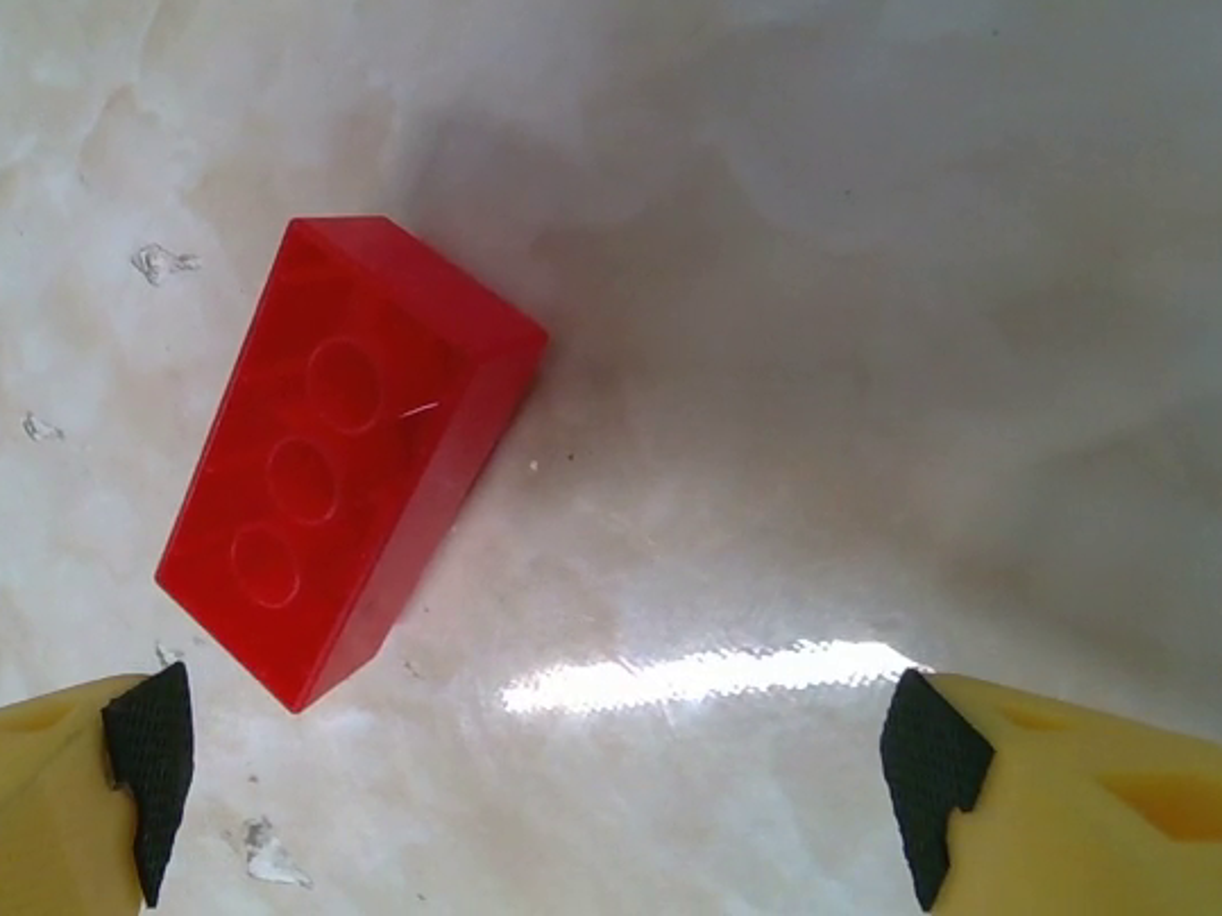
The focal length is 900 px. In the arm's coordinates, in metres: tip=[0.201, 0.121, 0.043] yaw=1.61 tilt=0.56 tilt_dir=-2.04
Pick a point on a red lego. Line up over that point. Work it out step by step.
Red lego: at (348, 486)
Spot straight below the gripper: (653, 593)
Error right in the image ~ -0.034 m
Error up in the image ~ 0.016 m
Image right, in the arm's axes = (cos(yaw), sin(yaw)) = (cos(1.61), sin(1.61)) = (-0.039, 0.999)
Image up, in the arm's axes = (-sin(yaw), cos(yaw)) = (-0.999, -0.039)
Move = error right * image right + error up * image up = -0.034 * (-0.039, 0.999) + 0.016 * (-0.999, -0.039) = (-0.015, -0.035) m
Goal = tip + move = (0.201, 0.121) + (-0.015, -0.035) = (0.186, 0.086) m
Distance to move = sqrt((-0.015)**2 + (-0.035)**2) = 0.038 m
Lined up before the move (within 0.02 m)? 0.038 >= 0.02, so no
